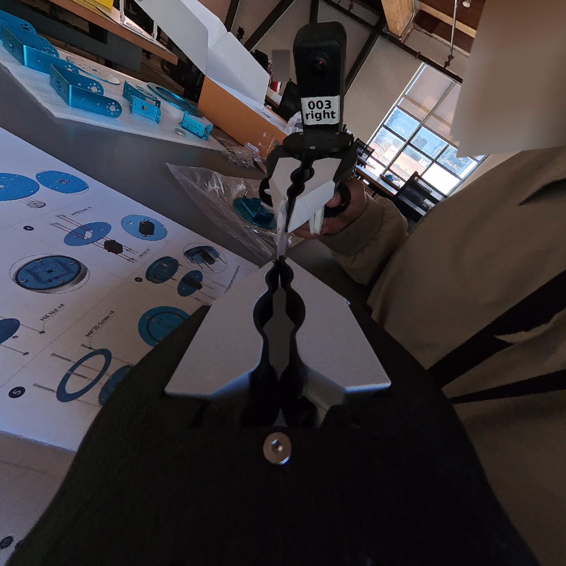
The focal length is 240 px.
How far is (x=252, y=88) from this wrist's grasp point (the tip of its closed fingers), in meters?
1.025

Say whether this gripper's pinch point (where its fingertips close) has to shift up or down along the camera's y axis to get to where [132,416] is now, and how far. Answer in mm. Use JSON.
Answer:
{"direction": "down", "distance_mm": 48}

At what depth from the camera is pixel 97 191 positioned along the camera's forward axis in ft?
0.783

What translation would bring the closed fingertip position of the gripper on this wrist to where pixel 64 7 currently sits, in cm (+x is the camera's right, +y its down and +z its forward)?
(-75.2, -93.3, 66.4)

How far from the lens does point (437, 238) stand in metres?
0.289

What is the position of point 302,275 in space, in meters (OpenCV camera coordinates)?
(0.009, -0.004, 0.116)

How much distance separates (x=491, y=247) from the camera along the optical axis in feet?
0.761

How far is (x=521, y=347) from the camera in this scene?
20.2cm

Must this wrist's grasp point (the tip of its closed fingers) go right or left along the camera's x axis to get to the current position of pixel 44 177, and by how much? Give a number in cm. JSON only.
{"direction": "left", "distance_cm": 21.5}

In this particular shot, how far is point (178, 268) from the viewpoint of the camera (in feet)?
0.727

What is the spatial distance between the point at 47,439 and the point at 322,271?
1.064ft

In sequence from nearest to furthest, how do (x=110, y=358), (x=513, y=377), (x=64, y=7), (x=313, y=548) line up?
(x=313, y=548), (x=110, y=358), (x=513, y=377), (x=64, y=7)

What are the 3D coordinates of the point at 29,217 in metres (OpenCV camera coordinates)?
(-0.191, -0.049, 0.179)

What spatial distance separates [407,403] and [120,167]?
362 mm

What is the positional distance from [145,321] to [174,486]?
14.6cm

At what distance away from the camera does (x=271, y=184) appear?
0.214m

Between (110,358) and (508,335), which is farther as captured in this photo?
(508,335)

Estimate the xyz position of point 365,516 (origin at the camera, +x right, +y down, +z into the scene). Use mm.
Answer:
(14, 40, 41)

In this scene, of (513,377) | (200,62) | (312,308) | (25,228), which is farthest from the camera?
(200,62)

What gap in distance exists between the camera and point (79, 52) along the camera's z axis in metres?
1.355

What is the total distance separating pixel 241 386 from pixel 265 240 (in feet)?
0.921

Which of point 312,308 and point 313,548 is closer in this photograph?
point 313,548

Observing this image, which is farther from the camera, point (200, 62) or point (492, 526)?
point (200, 62)

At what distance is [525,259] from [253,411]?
0.260 m

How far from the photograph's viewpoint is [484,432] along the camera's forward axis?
195 mm

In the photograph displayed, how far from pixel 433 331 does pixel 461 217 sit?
13.6cm

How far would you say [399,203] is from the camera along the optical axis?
2.280 metres
